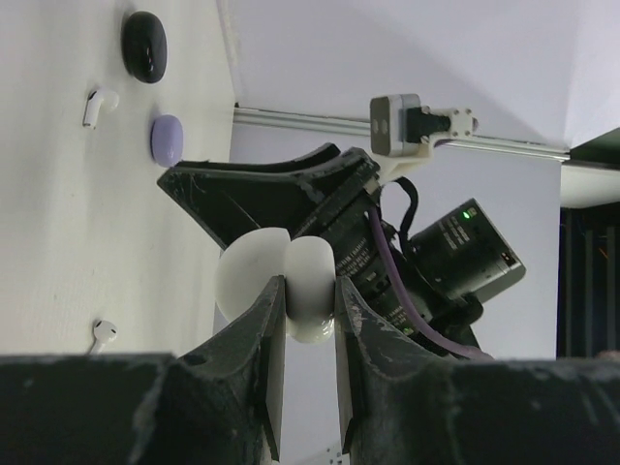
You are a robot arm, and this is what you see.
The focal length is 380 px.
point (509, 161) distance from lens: 1.048 m
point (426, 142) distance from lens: 0.246 m
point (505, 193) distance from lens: 1.043 m
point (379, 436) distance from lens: 0.054 m
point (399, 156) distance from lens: 0.247 m
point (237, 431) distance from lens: 0.053 m
